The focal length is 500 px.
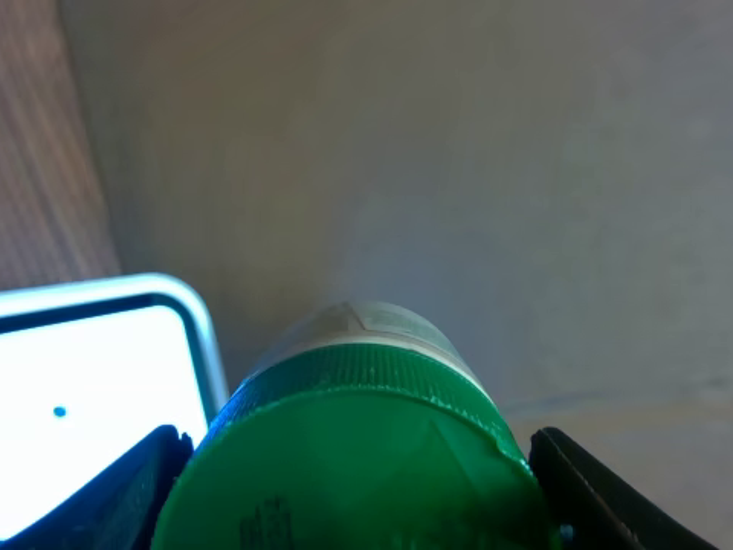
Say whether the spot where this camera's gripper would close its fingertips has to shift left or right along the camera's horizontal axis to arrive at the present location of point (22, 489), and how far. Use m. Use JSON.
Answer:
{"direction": "left", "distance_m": 0.108}

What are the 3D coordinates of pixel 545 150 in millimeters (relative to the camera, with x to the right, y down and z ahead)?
(75, -52, 206)

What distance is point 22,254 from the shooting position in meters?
0.240

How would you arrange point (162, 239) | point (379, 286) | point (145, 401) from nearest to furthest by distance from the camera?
1. point (145, 401)
2. point (379, 286)
3. point (162, 239)

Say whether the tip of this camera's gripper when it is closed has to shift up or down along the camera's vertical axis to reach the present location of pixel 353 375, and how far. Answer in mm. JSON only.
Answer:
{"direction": "up", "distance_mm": 19}

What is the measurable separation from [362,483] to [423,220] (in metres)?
0.170

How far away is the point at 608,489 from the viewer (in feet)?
0.222

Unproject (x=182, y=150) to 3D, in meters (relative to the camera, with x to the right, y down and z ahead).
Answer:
(-0.107, -0.072, 0.288)

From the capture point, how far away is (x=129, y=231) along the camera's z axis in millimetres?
294

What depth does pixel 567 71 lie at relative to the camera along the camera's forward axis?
201 millimetres

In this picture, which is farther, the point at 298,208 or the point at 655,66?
the point at 298,208

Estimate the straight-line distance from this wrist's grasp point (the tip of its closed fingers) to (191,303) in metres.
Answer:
0.134

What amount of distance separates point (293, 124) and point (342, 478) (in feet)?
0.714

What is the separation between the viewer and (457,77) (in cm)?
22.1

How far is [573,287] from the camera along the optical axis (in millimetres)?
204

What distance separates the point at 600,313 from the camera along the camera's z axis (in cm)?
20.0

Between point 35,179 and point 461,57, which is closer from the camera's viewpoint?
point 461,57

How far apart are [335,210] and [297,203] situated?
0.023 m

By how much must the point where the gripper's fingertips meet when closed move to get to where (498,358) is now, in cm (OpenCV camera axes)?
(5.7, 0.2, 12.4)

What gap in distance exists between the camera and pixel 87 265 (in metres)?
0.269

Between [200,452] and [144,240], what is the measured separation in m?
0.256

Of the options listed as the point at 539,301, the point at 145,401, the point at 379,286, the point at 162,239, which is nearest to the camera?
the point at 145,401

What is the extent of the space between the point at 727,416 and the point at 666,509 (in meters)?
0.044

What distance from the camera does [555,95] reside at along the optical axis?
203 mm

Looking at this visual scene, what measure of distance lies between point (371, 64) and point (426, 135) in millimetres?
46

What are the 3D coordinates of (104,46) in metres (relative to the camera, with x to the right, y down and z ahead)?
(-0.164, -0.143, 0.309)

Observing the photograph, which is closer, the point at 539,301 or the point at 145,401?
the point at 145,401
